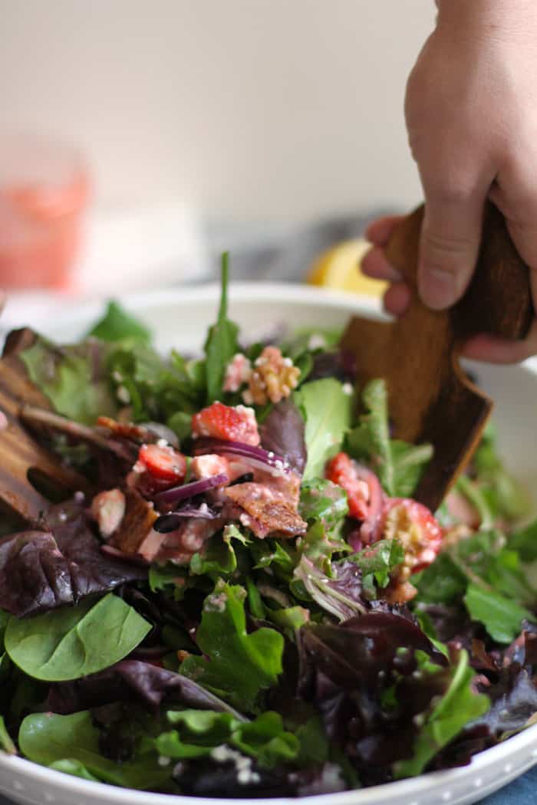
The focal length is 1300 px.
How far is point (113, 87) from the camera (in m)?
0.948
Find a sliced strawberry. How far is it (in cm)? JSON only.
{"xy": [411, 531], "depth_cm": 51.2}
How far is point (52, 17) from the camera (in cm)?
90.4
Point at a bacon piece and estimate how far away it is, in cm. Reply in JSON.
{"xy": [266, 510], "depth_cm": 47.0}
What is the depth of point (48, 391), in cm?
55.7
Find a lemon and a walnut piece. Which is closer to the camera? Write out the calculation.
Lemon: at (344, 270), depth: about 81.3 cm
Walnut piece: at (271, 377), depth: about 52.6 cm
Depths: 52.6 < 81.3
Closer: walnut piece
